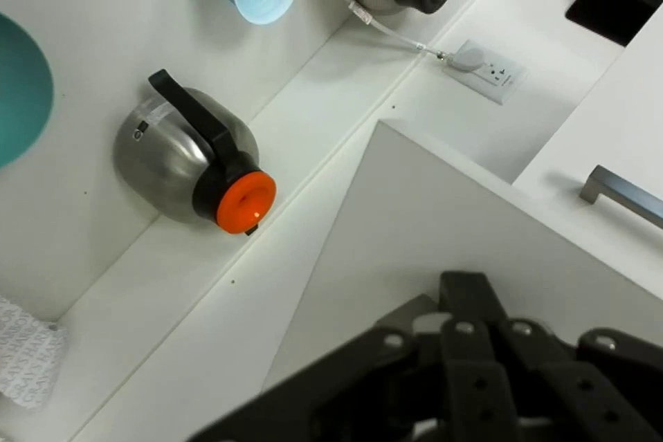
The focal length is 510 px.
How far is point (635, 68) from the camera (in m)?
0.441
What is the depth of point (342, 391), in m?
0.102
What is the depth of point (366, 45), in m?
0.846
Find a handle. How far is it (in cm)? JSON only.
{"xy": [198, 116], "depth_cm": 56.6}
